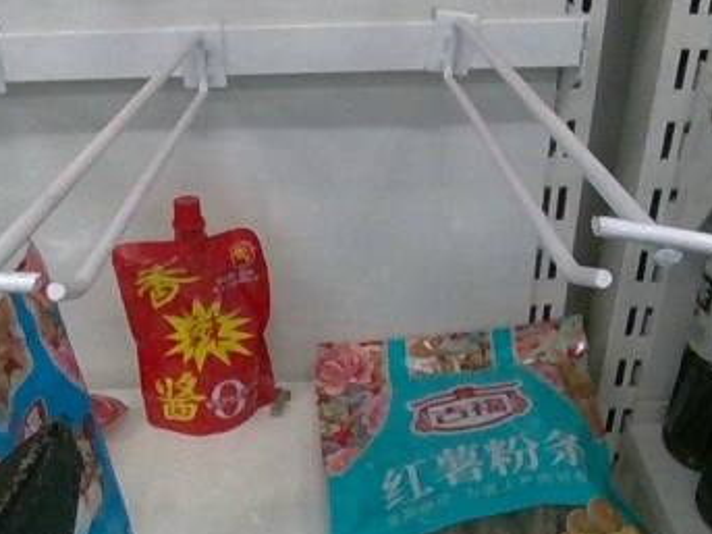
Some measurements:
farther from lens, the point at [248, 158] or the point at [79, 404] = point at [248, 158]
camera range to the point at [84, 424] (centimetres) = 38.1
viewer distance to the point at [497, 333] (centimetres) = 61.9
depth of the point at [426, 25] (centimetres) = 48.5
